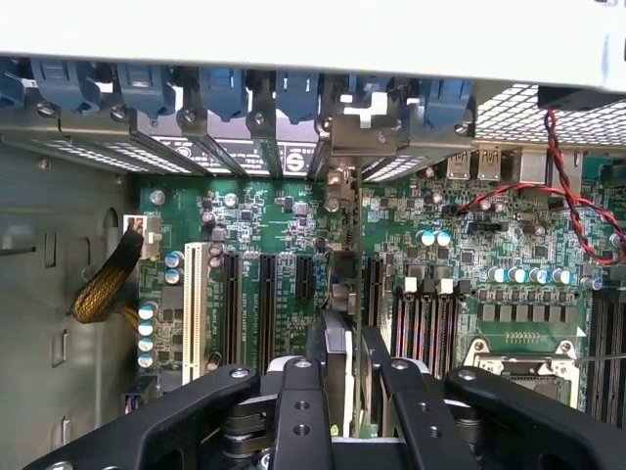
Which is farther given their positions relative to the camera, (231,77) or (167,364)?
(167,364)

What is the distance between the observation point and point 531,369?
23.5 cm

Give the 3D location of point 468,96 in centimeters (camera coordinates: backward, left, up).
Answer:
(-10.3, -4.2, 3.8)

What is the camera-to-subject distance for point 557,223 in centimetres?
23.4

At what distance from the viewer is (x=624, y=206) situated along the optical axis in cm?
23.6

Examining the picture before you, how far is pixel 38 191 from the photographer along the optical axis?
0.145 m

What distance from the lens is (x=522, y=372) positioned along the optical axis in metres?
0.234

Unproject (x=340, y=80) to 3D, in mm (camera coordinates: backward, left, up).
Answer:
(-111, -8, 46)

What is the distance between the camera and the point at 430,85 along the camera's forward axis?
0.101 metres

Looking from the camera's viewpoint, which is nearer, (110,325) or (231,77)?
(231,77)

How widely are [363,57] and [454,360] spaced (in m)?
0.205

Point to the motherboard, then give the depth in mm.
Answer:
(460, 245), 231 mm

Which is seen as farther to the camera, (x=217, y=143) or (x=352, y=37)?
(x=217, y=143)

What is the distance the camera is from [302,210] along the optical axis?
0.224 metres

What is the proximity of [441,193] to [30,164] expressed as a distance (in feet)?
0.659

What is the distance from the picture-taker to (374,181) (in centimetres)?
22.2

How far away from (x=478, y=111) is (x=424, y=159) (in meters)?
0.034

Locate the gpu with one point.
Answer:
(336, 344)

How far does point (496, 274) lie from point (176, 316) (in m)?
0.189
